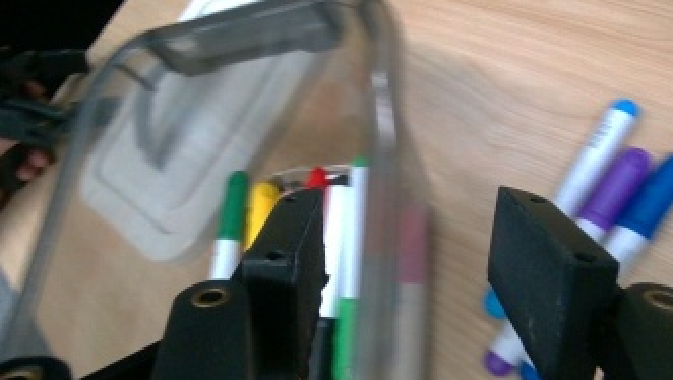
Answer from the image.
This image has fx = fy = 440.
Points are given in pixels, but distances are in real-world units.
* **Euclidean the spot at (x=346, y=372)–the spot at (x=137, y=104):** 19 centimeters
* **the spot at (x=657, y=133) distance from lens:** 23 centimeters
* **the spot at (x=527, y=299) distance from lens:** 8 centimeters
* **line length the spot at (x=480, y=31) to the spot at (x=527, y=299):** 25 centimeters
* **distance from camera to the spot at (x=480, y=31):** 29 centimeters
* **camera proximity the spot at (x=9, y=84) vs the spot at (x=346, y=372):** the spot at (x=346, y=372)
